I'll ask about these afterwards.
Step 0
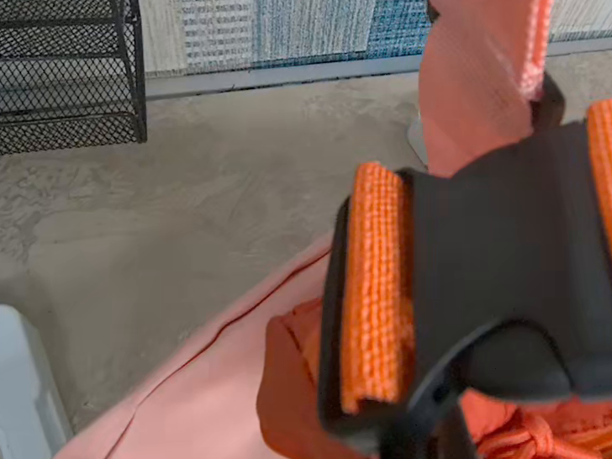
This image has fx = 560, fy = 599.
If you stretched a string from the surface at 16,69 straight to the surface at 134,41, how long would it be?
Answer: The surface at 16,69 and the surface at 134,41 sit about 0.087 metres from each other.
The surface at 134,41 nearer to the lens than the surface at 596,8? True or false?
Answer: true
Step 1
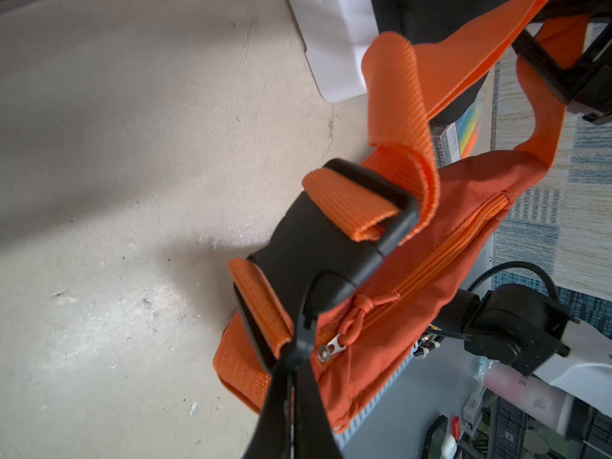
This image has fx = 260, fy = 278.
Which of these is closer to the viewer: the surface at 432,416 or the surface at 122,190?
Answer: Looking at the surface at 432,416 and the surface at 122,190, what sits nearer the lens is the surface at 122,190.
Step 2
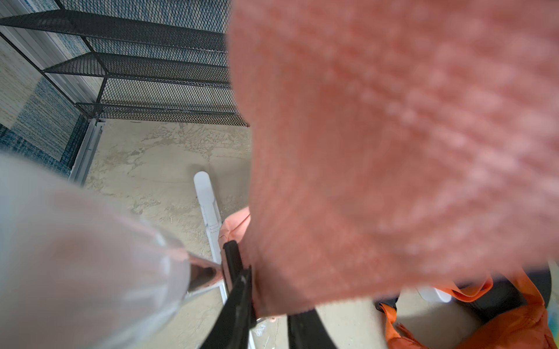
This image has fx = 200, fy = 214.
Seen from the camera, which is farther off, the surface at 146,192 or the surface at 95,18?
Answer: Looking at the surface at 146,192 and the surface at 95,18, the one further back is the surface at 146,192.
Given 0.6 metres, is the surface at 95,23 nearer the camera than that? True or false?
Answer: true
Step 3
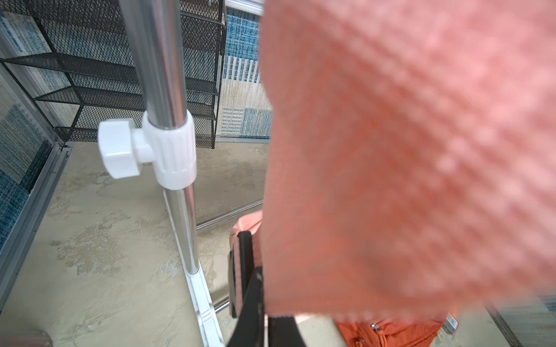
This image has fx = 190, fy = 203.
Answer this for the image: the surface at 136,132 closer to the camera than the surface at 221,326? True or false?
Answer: true
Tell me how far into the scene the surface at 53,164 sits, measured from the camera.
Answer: From the lens, the surface at 53,164 is about 0.473 metres away.
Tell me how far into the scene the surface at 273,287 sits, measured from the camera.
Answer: The image puts the surface at 273,287 at a depth of 0.074 metres.
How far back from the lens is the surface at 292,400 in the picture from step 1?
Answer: The surface at 292,400 in the picture from step 1 lies at roughly 0.073 metres from the camera.
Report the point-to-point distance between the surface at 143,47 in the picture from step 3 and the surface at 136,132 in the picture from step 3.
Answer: Straight-line distance, the surface at 143,47 in the picture from step 3 to the surface at 136,132 in the picture from step 3: 0.047 metres.
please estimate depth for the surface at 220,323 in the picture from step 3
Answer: The camera sees the surface at 220,323 in the picture from step 3 at a depth of 0.382 metres.
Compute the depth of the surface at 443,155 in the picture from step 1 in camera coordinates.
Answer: The surface at 443,155 in the picture from step 1 is at a depth of 0.347 metres.
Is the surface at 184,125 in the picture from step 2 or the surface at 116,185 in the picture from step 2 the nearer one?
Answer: In the comparison between the surface at 184,125 in the picture from step 2 and the surface at 116,185 in the picture from step 2, the closer to the camera is the surface at 116,185 in the picture from step 2.
